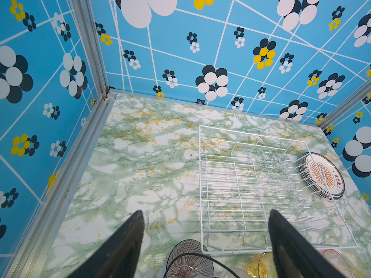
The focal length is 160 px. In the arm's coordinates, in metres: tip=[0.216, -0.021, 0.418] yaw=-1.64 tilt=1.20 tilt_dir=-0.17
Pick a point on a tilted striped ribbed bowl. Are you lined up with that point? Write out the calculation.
Tilted striped ribbed bowl: pixel (190, 260)
Spot straight below the gripper: (160, 263)
Error right in the image ≈ 0.070 m
Error up in the image ≈ 0.004 m
Image right, in the arm's axes = (cos(yaw), sin(yaw)) = (cos(-1.64), sin(-1.64)) = (-0.069, -0.998)
Image up, in the arm's axes = (-sin(yaw), cos(yaw)) = (0.998, -0.069)
Move = error right × image right + error up × image up = 0.070 × (-0.069, -0.998) + 0.004 × (0.998, -0.069) = (-0.001, -0.070) m
Goal = tip + move = (0.216, -0.021) + (-0.001, -0.070) = (0.215, -0.091) m
Length of the move = √((-0.001)² + (-0.070)²) = 0.070 m
Lined up (within 0.02 m)? 0.070 ≥ 0.02, so no
